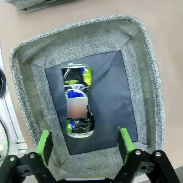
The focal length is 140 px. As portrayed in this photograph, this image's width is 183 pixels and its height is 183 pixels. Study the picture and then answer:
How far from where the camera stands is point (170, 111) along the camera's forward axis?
0.288 meters

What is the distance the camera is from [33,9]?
0.828ft

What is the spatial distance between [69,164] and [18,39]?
12.24 inches

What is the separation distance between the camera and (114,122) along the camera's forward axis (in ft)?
0.927

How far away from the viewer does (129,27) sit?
8.27 inches

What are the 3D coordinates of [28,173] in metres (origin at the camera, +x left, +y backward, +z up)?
(0.047, -0.084, -0.062)

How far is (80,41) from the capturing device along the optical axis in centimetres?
25.3

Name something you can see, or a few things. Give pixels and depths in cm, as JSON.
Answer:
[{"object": "Can basket", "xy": [151, 87], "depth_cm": 22.0}]

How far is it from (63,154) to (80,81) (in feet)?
0.578

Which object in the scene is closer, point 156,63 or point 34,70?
point 156,63

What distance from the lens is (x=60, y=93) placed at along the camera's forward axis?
0.906ft

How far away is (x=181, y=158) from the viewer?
12.07 inches

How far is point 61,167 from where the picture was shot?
0.884 feet

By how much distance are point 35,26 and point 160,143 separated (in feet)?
1.132

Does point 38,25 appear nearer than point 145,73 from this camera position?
No

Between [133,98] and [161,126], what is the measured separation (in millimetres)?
86

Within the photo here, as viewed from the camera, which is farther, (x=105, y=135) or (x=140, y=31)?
(x=105, y=135)

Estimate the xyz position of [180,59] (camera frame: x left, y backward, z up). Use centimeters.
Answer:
(-21.2, -27.1, 7.6)
